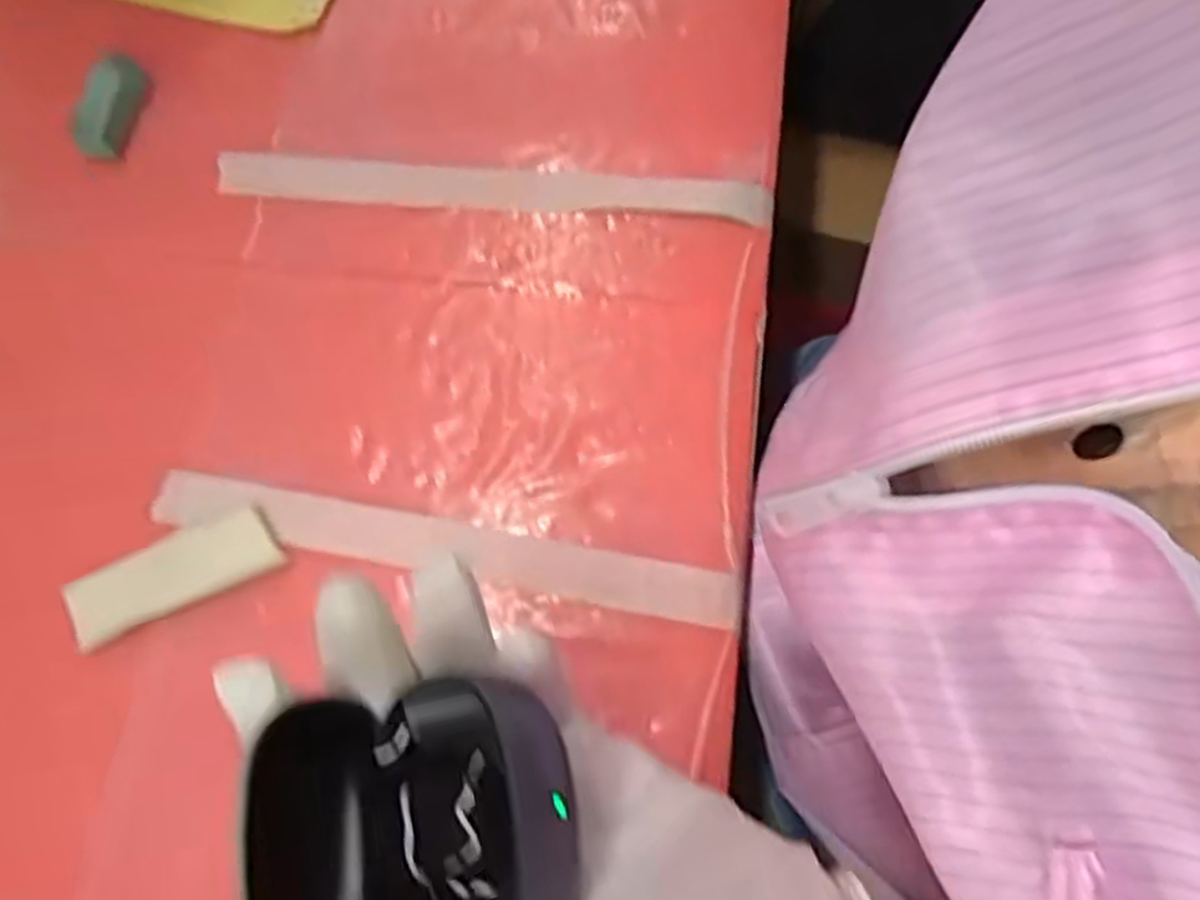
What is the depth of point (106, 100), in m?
0.35
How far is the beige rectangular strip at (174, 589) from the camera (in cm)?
31.1
